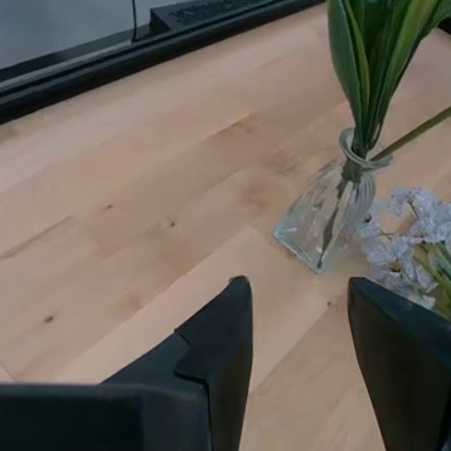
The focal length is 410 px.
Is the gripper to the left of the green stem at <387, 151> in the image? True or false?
true

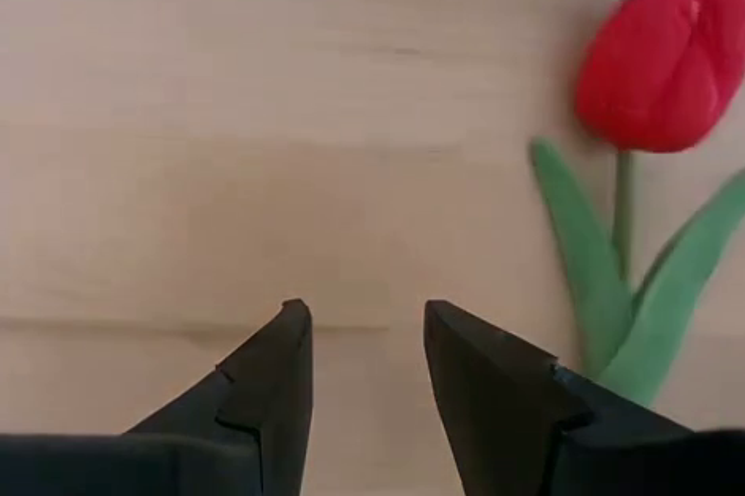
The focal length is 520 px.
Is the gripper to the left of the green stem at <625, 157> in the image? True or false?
true

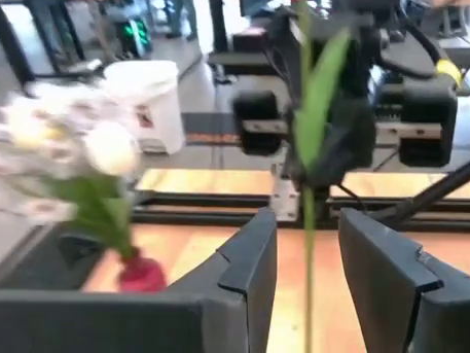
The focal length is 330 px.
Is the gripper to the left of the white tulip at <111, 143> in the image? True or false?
false

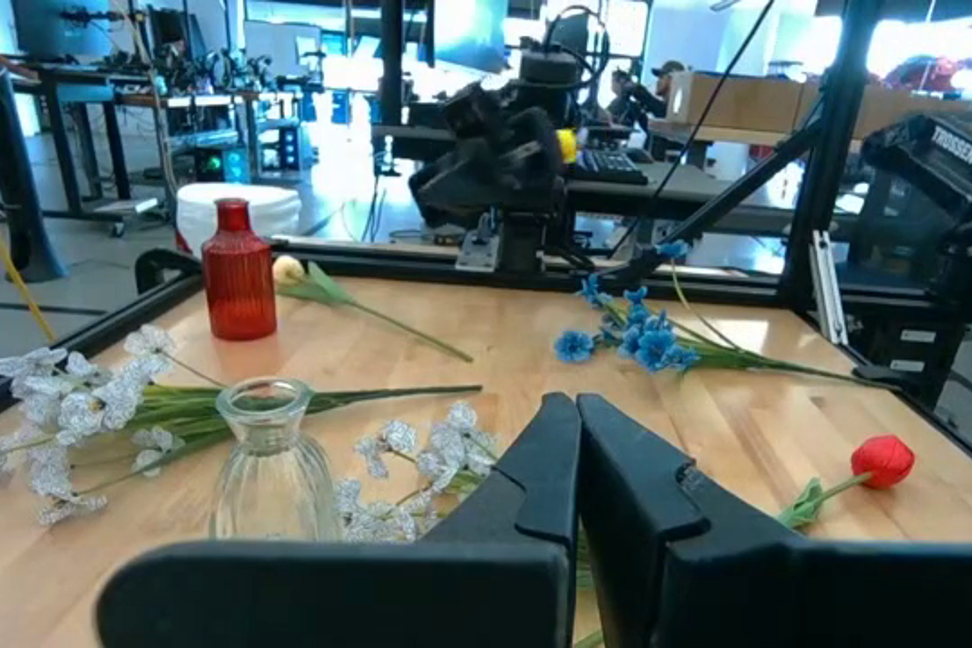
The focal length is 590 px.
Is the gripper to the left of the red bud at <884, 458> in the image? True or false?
true

